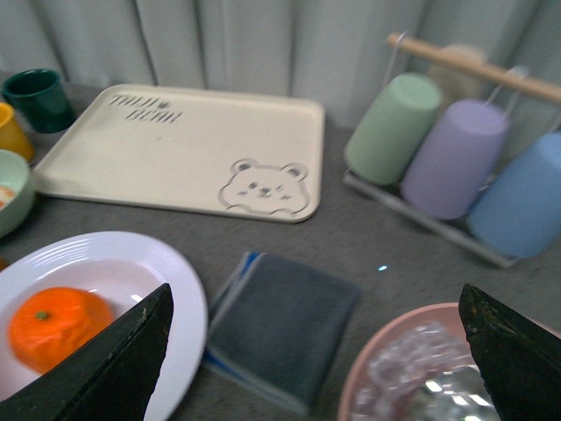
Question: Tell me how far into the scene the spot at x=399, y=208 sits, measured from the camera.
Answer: It's roughly 0.451 metres from the lens.

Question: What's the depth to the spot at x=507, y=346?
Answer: Somewhere near 0.082 metres.

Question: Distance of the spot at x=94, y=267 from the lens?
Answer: It's 0.365 metres away.

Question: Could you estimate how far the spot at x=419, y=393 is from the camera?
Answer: Depth: 0.250 metres.

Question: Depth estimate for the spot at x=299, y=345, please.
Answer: Its depth is about 0.320 metres.

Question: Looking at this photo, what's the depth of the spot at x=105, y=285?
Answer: The spot at x=105, y=285 sits about 0.365 metres away.

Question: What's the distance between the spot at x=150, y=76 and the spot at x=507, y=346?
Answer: About 0.651 metres apart.

